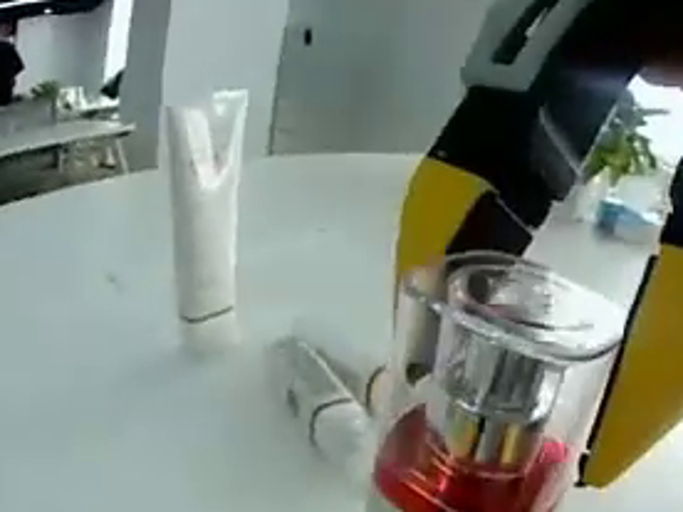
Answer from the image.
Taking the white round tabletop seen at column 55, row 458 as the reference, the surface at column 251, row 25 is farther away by 243.2 centimeters.
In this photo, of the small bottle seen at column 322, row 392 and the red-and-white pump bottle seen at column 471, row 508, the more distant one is the small bottle.
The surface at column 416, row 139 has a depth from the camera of 302.8 centimeters.
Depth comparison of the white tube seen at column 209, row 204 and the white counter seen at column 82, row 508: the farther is the white tube.
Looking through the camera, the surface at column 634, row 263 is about 77.6 centimeters away.
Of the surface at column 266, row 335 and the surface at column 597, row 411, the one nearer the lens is the surface at column 597, row 411.
